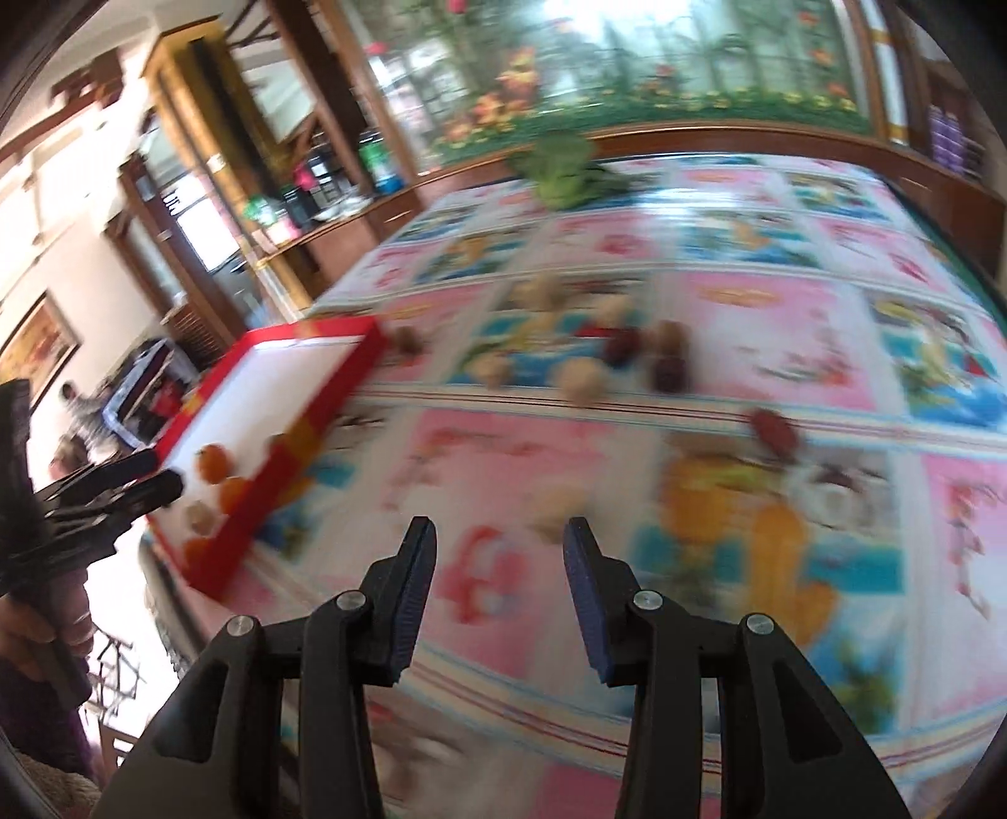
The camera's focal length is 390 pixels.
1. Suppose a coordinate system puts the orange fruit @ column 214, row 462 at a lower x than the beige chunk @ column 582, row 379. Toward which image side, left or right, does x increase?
right
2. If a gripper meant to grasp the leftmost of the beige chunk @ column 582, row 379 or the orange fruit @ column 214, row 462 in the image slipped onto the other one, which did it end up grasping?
the beige chunk
